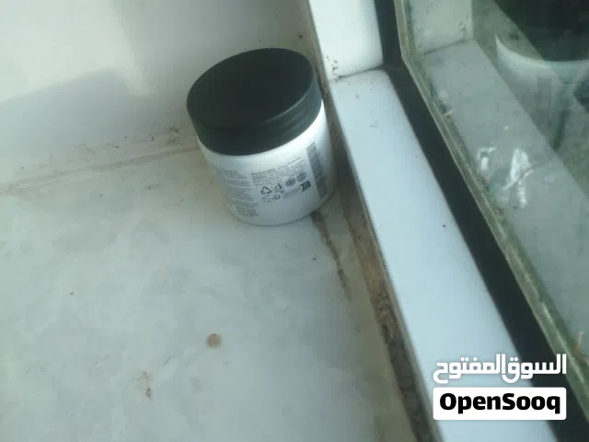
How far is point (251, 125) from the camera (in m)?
0.272
